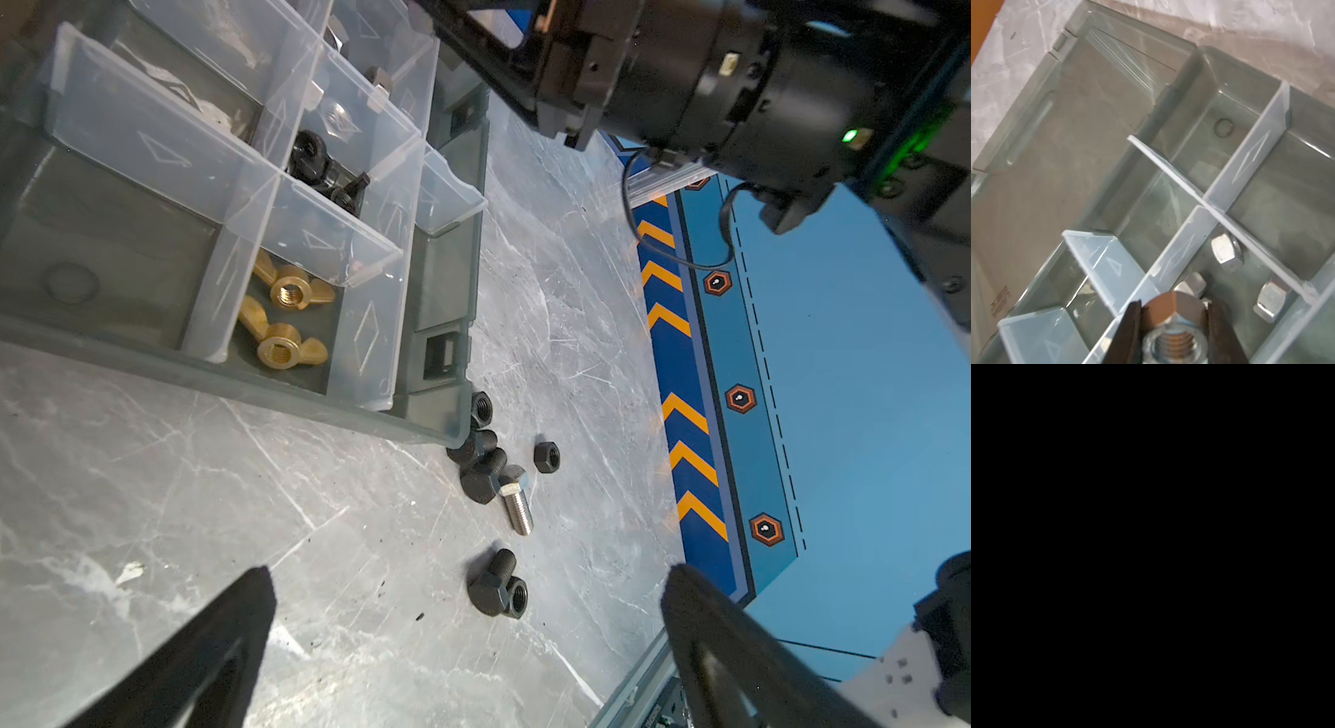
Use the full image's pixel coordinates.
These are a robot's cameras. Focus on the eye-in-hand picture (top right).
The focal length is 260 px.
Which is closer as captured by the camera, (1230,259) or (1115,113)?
(1230,259)

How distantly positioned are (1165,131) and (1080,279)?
135mm

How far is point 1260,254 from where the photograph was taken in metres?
0.113

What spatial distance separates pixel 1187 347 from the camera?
0.094m

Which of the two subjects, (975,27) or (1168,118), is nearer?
(1168,118)

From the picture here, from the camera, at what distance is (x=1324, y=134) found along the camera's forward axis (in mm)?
140

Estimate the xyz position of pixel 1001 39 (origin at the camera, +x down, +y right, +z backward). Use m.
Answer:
(-0.199, -0.222, -0.392)

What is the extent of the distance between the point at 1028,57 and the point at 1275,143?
0.332 metres

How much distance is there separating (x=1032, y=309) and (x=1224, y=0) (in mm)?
284

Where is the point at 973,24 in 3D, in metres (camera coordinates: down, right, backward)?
(-0.240, -0.287, -0.429)

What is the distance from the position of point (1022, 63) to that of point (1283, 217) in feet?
1.183

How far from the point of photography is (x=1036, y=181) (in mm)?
285

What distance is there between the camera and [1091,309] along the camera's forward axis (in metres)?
0.217

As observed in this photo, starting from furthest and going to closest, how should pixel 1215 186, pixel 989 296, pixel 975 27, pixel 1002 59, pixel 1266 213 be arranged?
1. pixel 975 27
2. pixel 1002 59
3. pixel 989 296
4. pixel 1266 213
5. pixel 1215 186

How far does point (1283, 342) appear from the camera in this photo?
10.2 cm

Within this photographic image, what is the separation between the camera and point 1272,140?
0.159 metres

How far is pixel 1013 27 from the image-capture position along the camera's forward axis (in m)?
0.383
